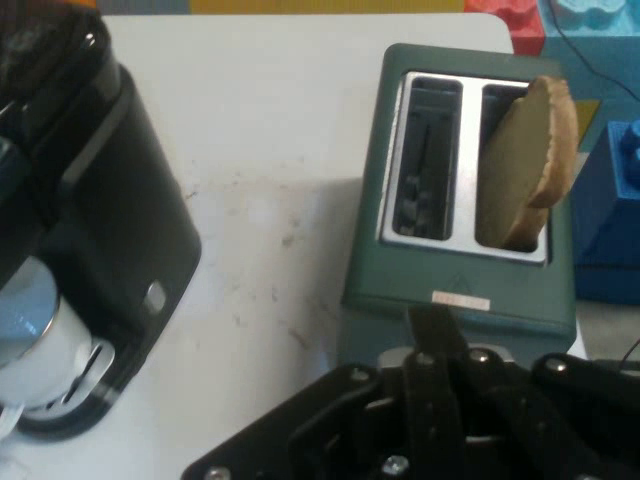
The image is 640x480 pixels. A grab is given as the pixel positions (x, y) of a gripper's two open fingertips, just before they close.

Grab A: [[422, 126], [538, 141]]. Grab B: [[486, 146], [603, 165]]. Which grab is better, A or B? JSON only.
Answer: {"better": "B", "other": "finger_hits_object"}

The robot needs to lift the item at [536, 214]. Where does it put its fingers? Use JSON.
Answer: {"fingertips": [[505, 142], [581, 150]]}

